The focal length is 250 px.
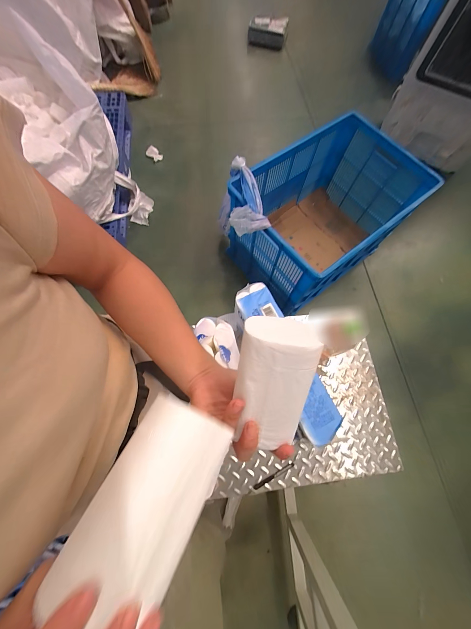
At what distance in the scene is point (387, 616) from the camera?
899 millimetres

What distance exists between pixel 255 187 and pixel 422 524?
1513 mm

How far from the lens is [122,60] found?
183.1 cm

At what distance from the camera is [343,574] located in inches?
38.40

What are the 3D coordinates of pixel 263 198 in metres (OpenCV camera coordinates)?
(0.138, -0.578, 1.234)

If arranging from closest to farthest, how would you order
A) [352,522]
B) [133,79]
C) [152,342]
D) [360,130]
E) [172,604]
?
[152,342], [172,604], [352,522], [360,130], [133,79]

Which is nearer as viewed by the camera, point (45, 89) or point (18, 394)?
point (18, 394)

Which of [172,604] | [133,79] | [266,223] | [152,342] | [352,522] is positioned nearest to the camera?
[152,342]

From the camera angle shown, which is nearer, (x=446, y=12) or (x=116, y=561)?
(x=116, y=561)

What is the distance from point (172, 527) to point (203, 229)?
1521 millimetres

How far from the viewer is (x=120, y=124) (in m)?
1.65

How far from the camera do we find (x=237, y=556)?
0.99 m

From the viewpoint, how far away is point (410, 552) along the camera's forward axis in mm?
973

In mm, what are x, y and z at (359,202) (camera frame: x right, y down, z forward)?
(721, -651, 1432)

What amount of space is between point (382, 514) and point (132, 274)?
55.36 inches

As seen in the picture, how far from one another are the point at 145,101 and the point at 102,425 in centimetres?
240.5

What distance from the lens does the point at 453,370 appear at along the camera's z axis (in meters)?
1.30

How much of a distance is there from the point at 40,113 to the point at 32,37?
257 mm

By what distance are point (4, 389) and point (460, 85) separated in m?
2.29

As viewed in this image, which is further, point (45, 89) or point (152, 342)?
point (45, 89)

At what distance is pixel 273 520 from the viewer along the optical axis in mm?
1044

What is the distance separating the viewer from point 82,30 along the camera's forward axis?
1606 mm

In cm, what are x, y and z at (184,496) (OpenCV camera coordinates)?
(-3.6, 12.6, 17.2)
